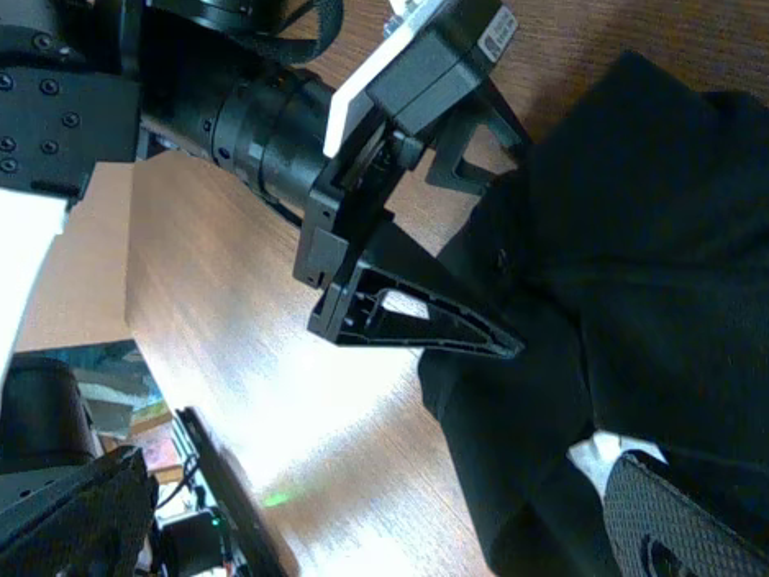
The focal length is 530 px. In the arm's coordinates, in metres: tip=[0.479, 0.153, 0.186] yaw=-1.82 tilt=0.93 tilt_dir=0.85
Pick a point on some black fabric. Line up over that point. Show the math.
Black fabric: pixel (681, 222)
Where the gripper would land: (715, 357)
Gap right in the picture: about -0.013 m
Gap up in the picture: about 0.052 m
Picture right, in the arm's axes = (cos(yaw), sin(yaw)) = (cos(-1.82), sin(-1.82)) = (-0.247, -0.969)
Picture up, in the arm's axes = (-sin(yaw), cos(yaw)) = (0.969, -0.247)
Move = gap right * picture right + gap up * picture up = -0.013 * (-0.247, -0.969) + 0.052 * (0.969, -0.247) = (0.054, 0.000) m
New position = tip + move = (0.479, 0.153) + (0.054, 0.000) = (0.533, 0.153) m
Distance to move = sqrt(0.054^2 + 0.000^2) = 0.054 m
Lined up already (within 0.02 m)? 0.054 >= 0.02, so no
